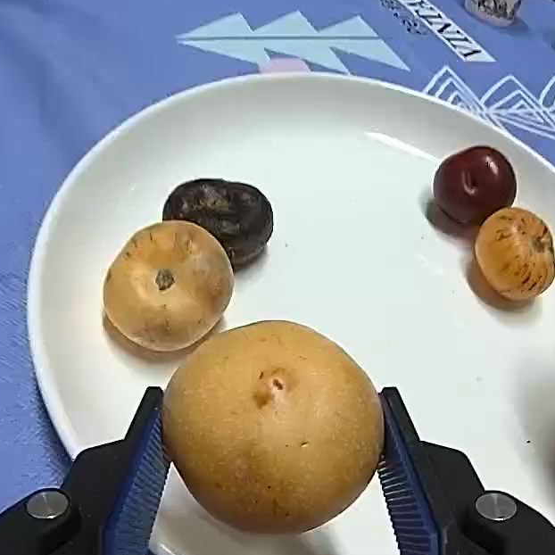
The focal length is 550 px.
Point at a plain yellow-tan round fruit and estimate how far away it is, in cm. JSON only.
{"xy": [273, 429], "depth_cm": 9.6}
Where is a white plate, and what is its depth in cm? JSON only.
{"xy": [521, 389], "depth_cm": 20.3}
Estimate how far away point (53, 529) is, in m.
0.070
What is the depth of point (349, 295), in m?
0.223
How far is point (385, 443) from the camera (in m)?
0.108
